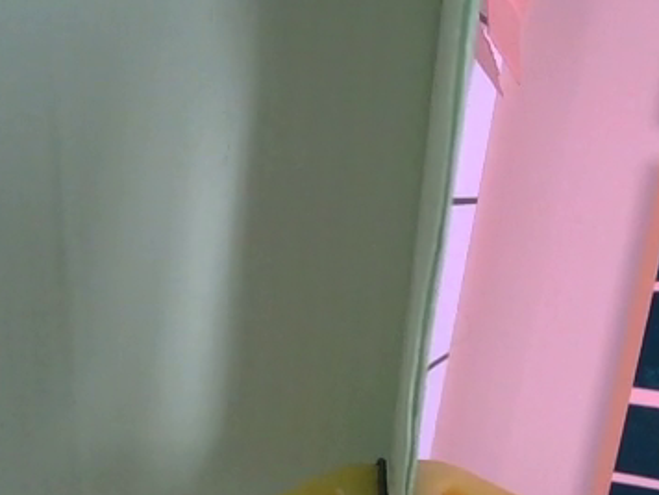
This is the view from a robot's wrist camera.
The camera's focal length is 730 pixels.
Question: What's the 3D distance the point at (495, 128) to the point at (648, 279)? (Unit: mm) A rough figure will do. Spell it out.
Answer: one hundred thirty-seven millimetres

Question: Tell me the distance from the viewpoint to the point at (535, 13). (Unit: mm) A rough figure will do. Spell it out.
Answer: four hundred sixty-two millimetres

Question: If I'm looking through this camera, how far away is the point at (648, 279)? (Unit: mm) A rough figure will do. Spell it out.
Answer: four hundred forty-five millimetres

